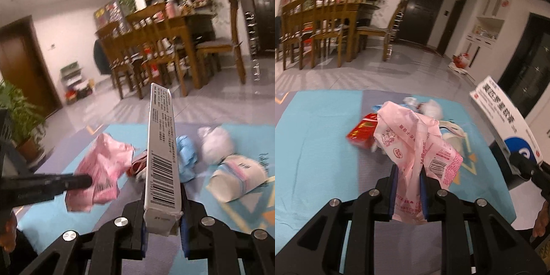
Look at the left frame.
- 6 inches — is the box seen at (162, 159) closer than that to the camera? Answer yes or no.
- Yes.
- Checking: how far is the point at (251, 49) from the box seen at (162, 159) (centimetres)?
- About 340.7 centimetres.
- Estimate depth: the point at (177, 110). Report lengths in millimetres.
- About 1329 millimetres.
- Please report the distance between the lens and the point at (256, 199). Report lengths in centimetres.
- About 21.2 centimetres.
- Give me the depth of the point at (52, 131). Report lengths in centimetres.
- About 206.6 centimetres.
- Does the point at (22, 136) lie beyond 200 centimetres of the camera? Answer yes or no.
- No.
